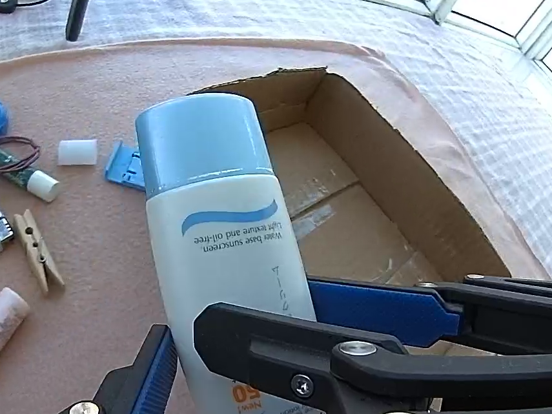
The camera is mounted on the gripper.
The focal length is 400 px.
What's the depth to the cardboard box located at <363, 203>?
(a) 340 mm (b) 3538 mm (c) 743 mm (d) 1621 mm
a
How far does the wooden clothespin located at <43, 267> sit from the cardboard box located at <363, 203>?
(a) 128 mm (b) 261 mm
b
